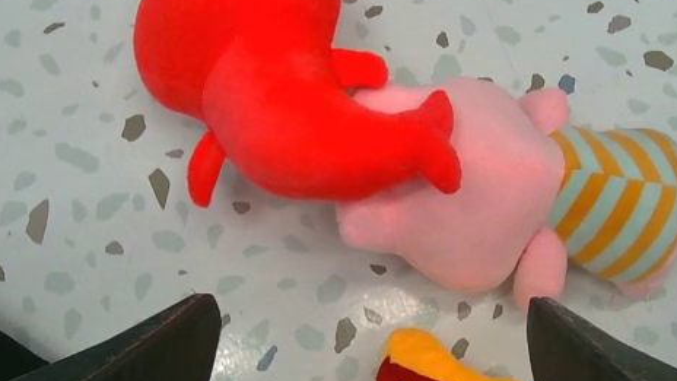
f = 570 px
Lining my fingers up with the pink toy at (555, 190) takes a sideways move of 8.6 centimeters to the right.
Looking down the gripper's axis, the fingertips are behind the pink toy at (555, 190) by 12.0 centimeters.
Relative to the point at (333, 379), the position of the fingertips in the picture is higher.
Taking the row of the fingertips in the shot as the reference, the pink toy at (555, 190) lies above it.
